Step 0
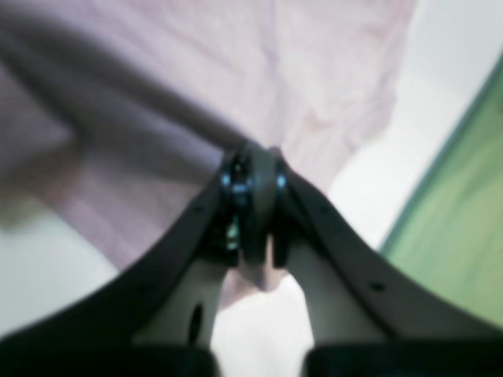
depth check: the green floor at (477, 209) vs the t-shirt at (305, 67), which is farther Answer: the green floor
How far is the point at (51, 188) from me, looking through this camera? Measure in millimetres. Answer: 157 millimetres
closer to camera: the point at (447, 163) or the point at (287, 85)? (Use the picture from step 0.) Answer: the point at (287, 85)
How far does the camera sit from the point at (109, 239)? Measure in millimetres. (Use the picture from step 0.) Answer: 171 millimetres
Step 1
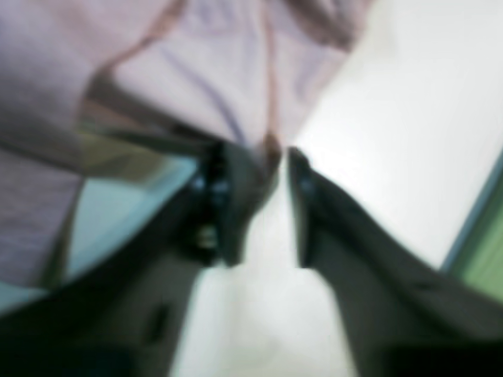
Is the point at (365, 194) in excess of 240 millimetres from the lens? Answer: no
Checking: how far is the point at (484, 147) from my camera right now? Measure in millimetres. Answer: 130 millimetres
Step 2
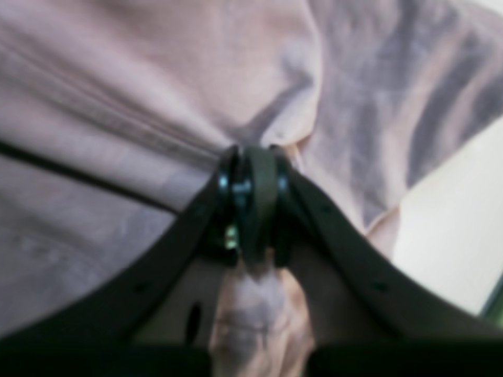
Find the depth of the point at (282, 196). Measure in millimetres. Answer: 91 millimetres
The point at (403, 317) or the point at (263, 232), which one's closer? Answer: the point at (403, 317)
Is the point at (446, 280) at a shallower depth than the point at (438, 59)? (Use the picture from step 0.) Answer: no
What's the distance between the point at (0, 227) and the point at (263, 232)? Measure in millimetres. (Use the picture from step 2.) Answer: 93 millimetres
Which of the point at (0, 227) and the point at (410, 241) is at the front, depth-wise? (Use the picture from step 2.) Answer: the point at (0, 227)
